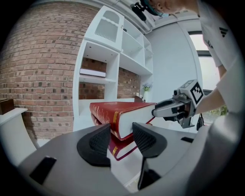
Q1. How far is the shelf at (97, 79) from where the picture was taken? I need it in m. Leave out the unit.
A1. 0.364

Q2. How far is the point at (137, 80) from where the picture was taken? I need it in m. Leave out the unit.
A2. 1.066

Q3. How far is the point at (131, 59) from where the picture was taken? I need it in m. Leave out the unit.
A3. 0.520

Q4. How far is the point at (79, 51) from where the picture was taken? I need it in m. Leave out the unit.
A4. 0.241

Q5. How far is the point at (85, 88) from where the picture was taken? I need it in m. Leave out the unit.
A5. 0.544

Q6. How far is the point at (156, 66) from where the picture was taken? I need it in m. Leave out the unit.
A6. 0.811

